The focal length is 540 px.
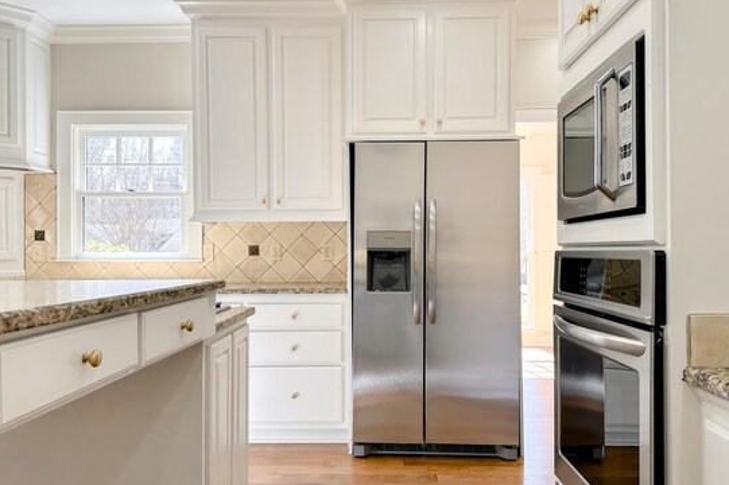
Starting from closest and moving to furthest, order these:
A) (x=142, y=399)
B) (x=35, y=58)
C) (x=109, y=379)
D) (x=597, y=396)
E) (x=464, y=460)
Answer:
(x=109, y=379) < (x=597, y=396) < (x=142, y=399) < (x=464, y=460) < (x=35, y=58)

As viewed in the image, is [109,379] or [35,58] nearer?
[109,379]

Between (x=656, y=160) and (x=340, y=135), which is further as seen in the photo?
(x=340, y=135)

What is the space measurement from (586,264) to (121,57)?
3512 millimetres

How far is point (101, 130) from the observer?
378 cm

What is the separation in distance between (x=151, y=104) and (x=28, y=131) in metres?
0.77

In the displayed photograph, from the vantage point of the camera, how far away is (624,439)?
122 cm

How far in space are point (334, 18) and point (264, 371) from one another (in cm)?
215

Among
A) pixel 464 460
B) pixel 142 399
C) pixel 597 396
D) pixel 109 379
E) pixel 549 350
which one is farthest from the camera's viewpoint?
pixel 549 350

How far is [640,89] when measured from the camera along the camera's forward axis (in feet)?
3.83

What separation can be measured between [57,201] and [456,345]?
9.42ft

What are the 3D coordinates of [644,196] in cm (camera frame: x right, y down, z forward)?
(59, -10, 116)

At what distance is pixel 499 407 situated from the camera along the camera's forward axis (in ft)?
9.62

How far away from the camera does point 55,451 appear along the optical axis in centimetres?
152

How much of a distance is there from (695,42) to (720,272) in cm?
47

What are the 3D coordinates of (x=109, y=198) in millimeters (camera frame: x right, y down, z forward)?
(-1785, -305, 3802)

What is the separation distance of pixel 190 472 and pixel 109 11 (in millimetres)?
3019

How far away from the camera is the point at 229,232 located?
12.3ft

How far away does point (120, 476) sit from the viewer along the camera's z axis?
1.65 metres

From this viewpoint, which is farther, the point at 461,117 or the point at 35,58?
the point at 35,58

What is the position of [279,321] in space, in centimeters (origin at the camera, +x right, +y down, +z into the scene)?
(-50, 47, 319)

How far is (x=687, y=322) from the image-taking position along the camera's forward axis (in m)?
1.10

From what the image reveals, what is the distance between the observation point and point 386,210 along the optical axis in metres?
2.98
